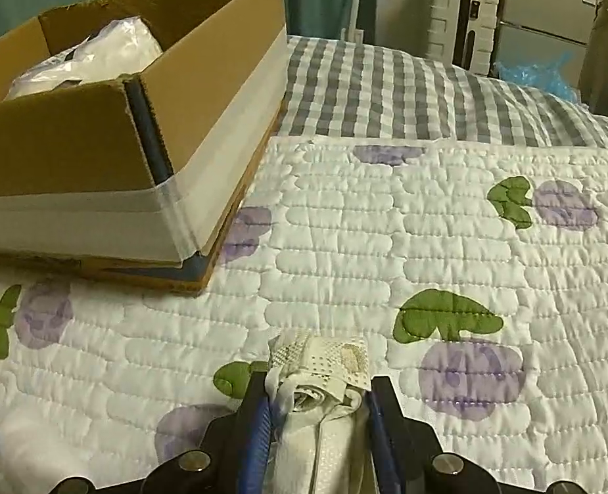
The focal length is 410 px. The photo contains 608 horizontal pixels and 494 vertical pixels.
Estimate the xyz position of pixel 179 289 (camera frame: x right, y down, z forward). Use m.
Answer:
(-0.061, 0.020, 0.191)

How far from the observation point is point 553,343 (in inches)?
6.05

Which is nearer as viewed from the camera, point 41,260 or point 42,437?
point 42,437

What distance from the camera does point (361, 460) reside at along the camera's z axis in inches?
3.94

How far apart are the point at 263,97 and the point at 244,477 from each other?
207 mm

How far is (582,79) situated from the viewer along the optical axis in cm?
142.6

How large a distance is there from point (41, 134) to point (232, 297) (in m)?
0.116

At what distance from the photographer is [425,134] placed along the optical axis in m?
0.270

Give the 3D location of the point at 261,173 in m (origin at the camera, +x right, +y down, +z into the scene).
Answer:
(-0.026, -0.045, 0.248)

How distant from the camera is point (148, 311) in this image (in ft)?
0.618

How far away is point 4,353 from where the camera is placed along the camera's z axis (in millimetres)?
174

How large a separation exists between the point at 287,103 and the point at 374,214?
0.138 meters

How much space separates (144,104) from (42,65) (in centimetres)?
11.8

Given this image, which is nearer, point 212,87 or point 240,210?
point 212,87

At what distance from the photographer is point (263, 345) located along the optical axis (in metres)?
0.175

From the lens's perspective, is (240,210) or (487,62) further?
(487,62)

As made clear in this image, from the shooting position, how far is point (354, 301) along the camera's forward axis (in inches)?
7.34

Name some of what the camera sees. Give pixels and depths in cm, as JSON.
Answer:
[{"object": "rolled white sock", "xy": [317, 456], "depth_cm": 9.8}]
